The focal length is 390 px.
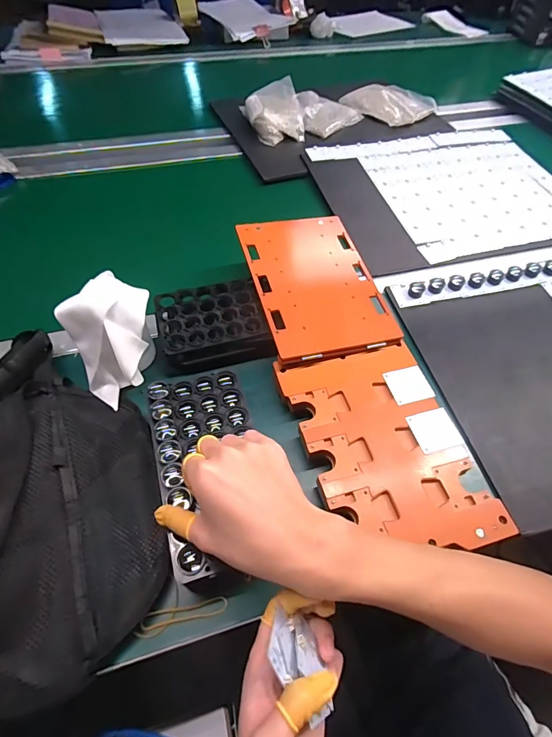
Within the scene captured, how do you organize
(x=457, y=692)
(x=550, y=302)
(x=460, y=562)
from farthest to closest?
(x=550, y=302) → (x=457, y=692) → (x=460, y=562)

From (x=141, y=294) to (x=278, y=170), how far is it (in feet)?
1.551

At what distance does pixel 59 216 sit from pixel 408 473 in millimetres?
791

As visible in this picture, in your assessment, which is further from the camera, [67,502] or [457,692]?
[457,692]

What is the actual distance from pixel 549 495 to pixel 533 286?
1.126 ft

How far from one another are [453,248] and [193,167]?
50.4cm

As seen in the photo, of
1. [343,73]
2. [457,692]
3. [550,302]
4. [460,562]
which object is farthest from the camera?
[343,73]

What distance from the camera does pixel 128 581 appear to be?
0.359 m

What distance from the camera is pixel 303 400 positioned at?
17.47 inches

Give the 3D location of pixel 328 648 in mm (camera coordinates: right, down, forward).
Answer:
(39, 206, 288)

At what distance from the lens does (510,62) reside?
1.220m

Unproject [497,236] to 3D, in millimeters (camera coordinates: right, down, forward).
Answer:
(378, -226, 667)

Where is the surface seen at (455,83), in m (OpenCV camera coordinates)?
(0.589, -0.935, 1.282)

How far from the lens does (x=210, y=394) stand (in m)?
0.421

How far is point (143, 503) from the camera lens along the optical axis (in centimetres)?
40.0

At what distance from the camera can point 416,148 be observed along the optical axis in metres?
0.815

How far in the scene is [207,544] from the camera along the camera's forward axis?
0.287 m

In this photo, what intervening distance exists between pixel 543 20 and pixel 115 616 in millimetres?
1777

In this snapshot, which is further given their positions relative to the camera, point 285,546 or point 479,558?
point 479,558

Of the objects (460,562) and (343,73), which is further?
(343,73)

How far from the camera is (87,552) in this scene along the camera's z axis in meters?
0.373

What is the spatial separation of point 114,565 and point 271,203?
661mm

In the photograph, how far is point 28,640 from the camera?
319 mm
